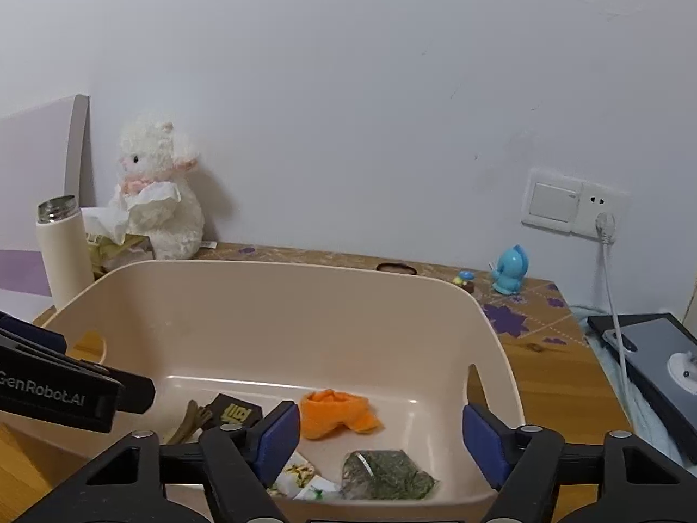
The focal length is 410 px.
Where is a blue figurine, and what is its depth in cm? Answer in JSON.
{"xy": [512, 269], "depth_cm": 55.0}
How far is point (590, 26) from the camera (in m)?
0.431
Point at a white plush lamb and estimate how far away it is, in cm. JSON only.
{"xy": [158, 197], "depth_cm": 48.3}
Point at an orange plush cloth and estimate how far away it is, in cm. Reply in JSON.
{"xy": [324, 411], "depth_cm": 30.2}
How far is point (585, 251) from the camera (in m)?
0.615
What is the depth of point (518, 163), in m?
0.556
